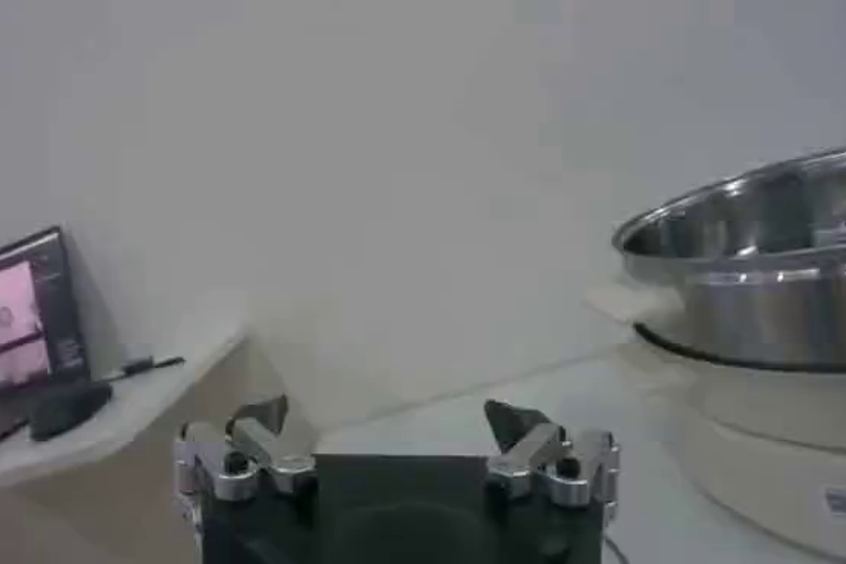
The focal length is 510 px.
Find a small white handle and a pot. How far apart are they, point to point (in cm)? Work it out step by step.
Small white handle: at (633, 302), depth ~ 36.4 cm
Pot: at (736, 288), depth ~ 30.8 cm
Difference in the image plane ~ 3.6 cm
Depth difference = 36.4 - 30.8 = 5.6 cm
Distance = sqrt(difference in the image plane**2 + depth difference**2) = sqrt(3.6**2 + 5.6**2) = 6.7 cm
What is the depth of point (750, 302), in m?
0.305
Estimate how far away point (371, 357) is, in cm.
79.1
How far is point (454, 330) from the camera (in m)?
0.761
